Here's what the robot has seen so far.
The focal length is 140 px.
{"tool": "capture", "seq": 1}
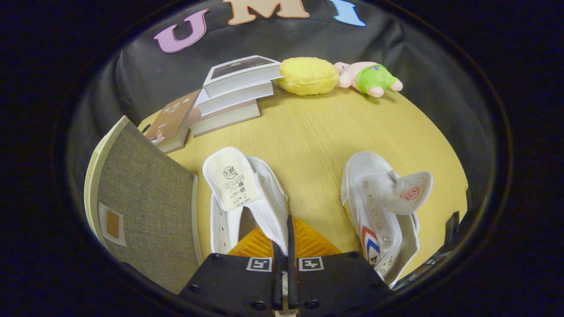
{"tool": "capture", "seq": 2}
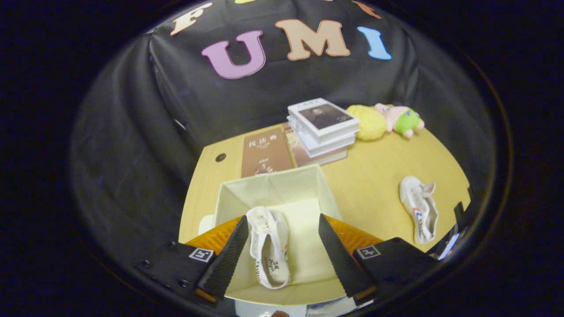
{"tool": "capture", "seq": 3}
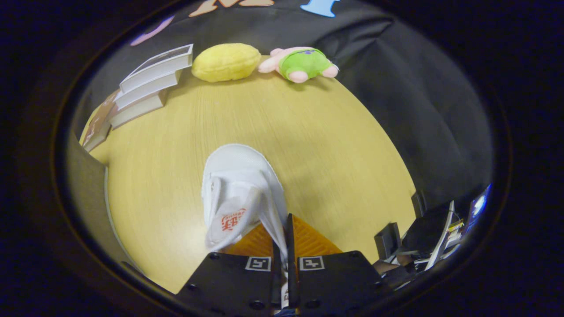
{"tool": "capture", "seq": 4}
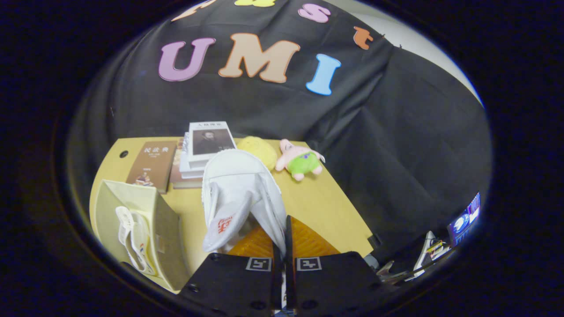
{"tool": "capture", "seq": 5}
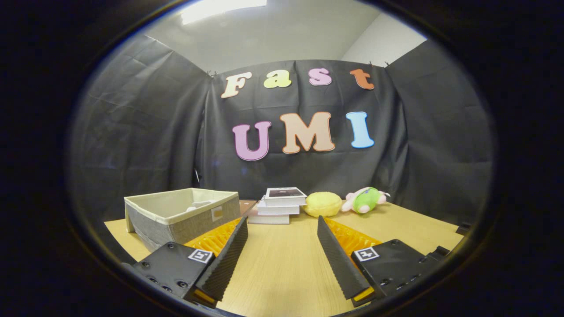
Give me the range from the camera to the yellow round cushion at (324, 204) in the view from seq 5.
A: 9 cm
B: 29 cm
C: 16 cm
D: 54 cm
D: 54 cm
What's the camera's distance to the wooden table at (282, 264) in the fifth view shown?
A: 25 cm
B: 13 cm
A: 25 cm
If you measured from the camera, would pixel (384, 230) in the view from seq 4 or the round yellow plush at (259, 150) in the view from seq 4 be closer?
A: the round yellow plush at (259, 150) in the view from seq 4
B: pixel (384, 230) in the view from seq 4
A: the round yellow plush at (259, 150) in the view from seq 4
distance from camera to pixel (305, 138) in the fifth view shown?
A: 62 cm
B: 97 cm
B: 97 cm
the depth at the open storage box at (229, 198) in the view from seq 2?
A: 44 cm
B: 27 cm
B: 27 cm
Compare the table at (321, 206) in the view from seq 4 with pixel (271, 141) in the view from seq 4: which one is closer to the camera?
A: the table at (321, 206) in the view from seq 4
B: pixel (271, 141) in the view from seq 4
A: the table at (321, 206) in the view from seq 4
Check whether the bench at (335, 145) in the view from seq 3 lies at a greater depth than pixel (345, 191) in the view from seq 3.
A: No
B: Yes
B: Yes
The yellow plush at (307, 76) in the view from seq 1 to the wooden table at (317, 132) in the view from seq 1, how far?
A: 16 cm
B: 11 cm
A: 16 cm
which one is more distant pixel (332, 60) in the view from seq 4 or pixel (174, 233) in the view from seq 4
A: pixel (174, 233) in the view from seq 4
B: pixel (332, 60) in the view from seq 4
B: pixel (332, 60) in the view from seq 4
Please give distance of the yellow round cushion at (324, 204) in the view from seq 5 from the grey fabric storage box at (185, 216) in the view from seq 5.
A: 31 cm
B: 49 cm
B: 49 cm
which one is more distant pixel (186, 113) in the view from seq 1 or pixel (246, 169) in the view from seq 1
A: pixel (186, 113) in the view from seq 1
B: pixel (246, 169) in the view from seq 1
A: pixel (186, 113) in the view from seq 1
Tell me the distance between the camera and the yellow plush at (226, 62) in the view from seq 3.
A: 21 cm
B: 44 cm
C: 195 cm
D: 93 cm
A: 21 cm
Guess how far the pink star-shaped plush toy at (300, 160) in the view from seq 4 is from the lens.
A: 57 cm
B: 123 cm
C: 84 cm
A: 57 cm
